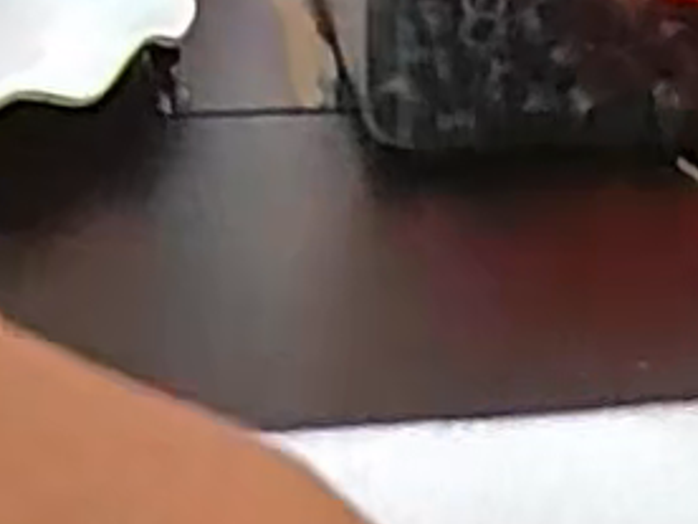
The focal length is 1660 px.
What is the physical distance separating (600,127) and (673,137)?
22mm

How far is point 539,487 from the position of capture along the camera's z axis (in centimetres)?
35.8

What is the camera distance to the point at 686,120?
1.627ft

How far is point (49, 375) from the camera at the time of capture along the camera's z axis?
0.20 metres

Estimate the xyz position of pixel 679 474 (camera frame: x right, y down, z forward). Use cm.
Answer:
(7.3, 4.7, 36.6)

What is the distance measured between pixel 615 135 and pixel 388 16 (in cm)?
8.1

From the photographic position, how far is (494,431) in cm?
37.6

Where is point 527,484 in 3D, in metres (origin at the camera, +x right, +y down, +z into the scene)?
(0.039, 0.048, 0.359)

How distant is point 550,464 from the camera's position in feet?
1.20

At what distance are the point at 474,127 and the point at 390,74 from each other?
0.097 ft

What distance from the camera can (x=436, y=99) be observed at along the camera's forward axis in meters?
0.49

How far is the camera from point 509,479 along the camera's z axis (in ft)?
1.18

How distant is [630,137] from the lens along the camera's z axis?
0.50m

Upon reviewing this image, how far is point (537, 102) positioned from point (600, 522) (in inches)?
6.77

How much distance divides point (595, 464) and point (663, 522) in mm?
21

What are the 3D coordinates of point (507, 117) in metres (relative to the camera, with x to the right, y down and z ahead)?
(0.047, -0.043, 0.492)

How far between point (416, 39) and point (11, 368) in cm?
33.3

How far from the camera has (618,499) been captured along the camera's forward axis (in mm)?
357
